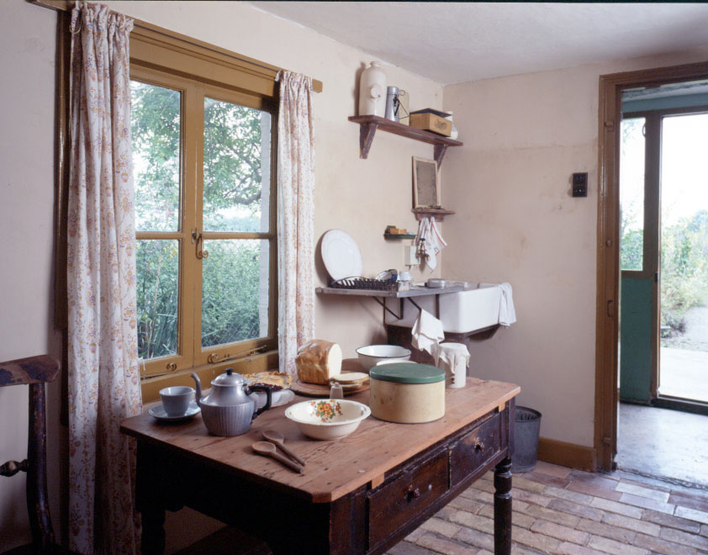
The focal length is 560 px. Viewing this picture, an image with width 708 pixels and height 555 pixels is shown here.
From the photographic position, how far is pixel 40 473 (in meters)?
1.71

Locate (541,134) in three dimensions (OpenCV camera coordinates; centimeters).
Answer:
(126, -96, 377)

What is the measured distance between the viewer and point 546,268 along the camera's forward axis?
3.78 metres

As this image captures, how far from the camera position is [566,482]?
3.39 meters

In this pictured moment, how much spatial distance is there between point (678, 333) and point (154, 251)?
5581mm

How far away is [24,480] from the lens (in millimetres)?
1957

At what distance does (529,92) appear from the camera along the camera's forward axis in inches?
150

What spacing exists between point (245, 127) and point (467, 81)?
195 cm

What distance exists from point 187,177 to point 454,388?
1.46 m

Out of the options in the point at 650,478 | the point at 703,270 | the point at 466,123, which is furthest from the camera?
the point at 703,270

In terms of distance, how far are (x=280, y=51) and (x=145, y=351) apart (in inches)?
62.7

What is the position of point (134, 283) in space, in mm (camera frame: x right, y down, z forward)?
(-825, 24, 2127)

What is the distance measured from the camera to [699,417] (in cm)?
468

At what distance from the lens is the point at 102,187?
202 centimetres

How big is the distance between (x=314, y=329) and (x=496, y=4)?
1858mm

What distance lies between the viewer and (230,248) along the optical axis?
108 inches

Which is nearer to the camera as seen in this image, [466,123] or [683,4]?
[683,4]

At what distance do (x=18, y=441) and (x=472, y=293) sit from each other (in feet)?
7.98

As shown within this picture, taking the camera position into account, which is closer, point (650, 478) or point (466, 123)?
point (650, 478)

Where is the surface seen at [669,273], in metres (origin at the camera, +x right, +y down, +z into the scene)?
(3.17, -0.04, 5.66)

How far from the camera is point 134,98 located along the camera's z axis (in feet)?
7.38

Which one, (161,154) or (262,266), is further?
(262,266)

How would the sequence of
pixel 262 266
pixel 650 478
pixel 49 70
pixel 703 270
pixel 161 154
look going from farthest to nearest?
pixel 703 270
pixel 650 478
pixel 262 266
pixel 161 154
pixel 49 70
